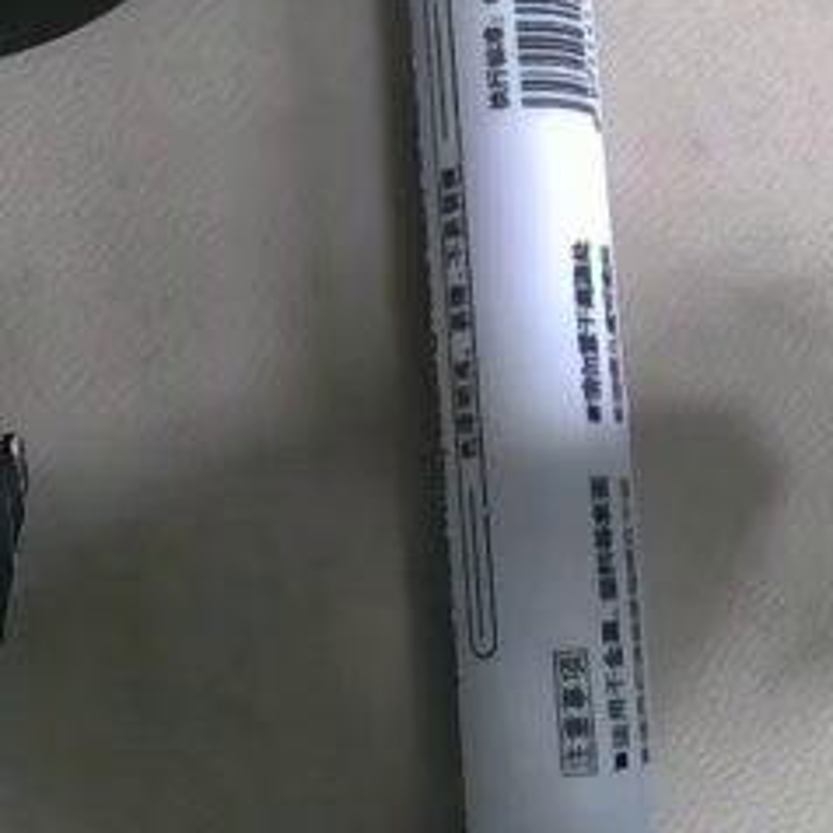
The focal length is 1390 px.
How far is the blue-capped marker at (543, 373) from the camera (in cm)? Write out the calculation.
True size ≈ 1.4 cm
Opposite edges: (435, 382), (620, 368)
Size in pixels = √((620 − 435)² + (382 − 368)²) = 186 px
Depth = focal length × true size / size in pixels = 1390 × 1.4 / 186 = 10.5 cm
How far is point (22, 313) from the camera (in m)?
0.107
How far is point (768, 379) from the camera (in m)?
0.112
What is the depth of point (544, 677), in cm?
9.6
